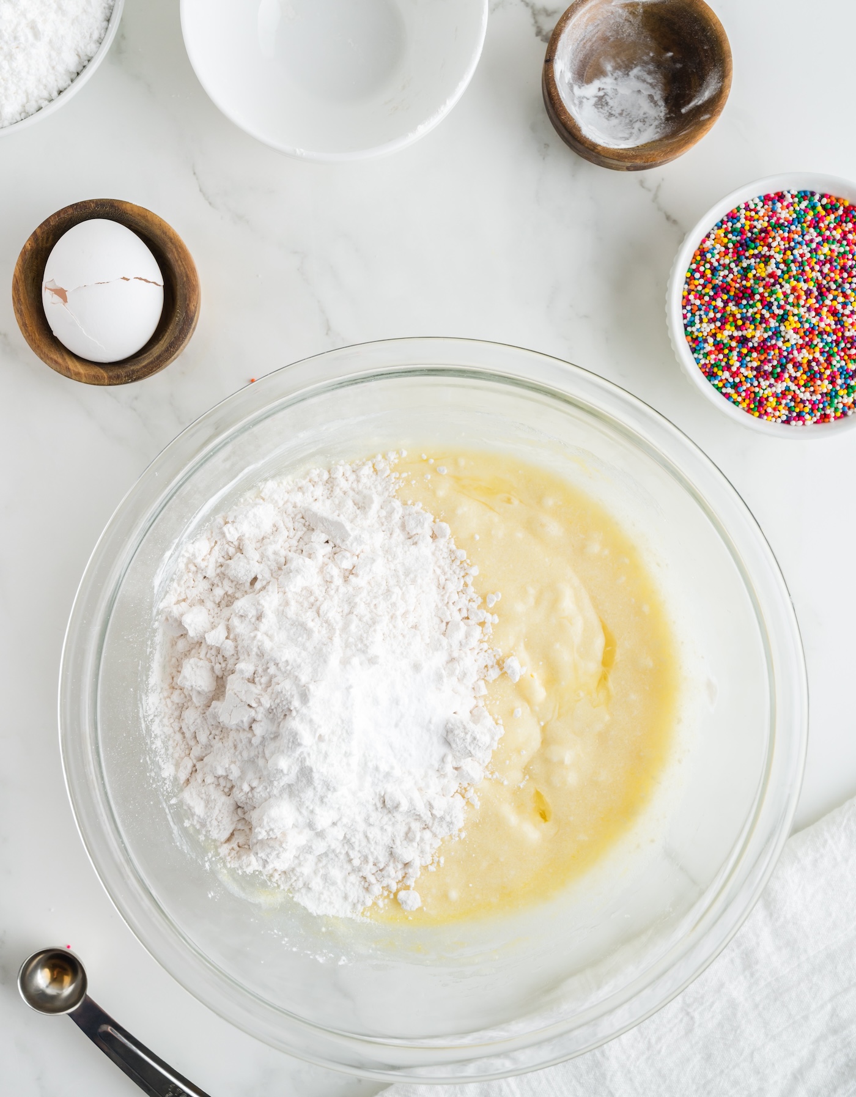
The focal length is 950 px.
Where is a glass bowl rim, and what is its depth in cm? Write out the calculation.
Position in the image: (433, 364)
Opposite edges: (70, 617), (795, 781)
Size in pixels = sqrt((795 - 70)**2 + (781 - 617)**2) = 743 px
Real size ~ 26.4 cm
Distance = focal length * real size / size in pixels = 950 * 26.4 / 743 = 33.8 cm
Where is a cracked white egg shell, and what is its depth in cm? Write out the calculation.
Position in the image: (102, 291)
Opposite edges: (93, 219), (111, 361)
Size in pixels = sqrt((111 - 93)**2 + (361 - 219)**2) = 143 px
Real size ~ 4.9 cm
Distance = focal length * real size / size in pixels = 950 * 4.9 / 143 = 32.6 cm
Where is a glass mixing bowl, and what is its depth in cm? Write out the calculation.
Position in the image: (516, 953)
Opposite edges: (390, 1080), (516, 350)
Size in pixels = sqrt((516 - 390)**2 + (1080 - 350)**2) = 741 px
Real size ~ 26.8 cm
Distance = focal length * real size / size in pixels = 950 * 26.8 / 741 = 34.4 cm
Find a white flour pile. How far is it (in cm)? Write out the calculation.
Position in the image: (327, 688)
Opposite edges: (317, 471), (337, 912)
Size in pixels = sqrt((337 - 317)**2 + (912 - 471)**2) = 441 px
Real size ~ 14.8 cm
Distance = focal length * real size / size in pixels = 950 * 14.8 / 441 = 31.9 cm
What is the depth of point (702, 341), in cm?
34.8
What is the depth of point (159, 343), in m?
0.338
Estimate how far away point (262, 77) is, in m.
0.355
